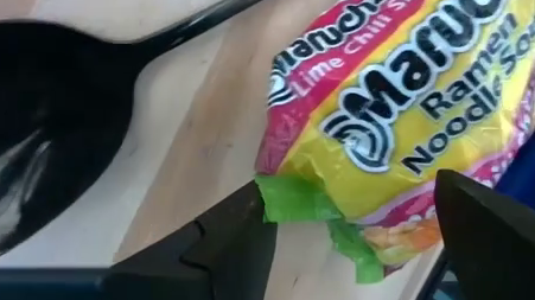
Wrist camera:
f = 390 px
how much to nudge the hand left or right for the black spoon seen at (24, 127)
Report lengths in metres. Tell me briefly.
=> About 0.073 m to the left, I think.
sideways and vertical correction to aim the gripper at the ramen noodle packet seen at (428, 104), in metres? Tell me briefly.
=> Approximately 0.017 m to the right and 0.024 m up.
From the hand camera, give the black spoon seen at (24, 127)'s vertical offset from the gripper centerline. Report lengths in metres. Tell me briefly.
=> Estimate: 0.026 m up.
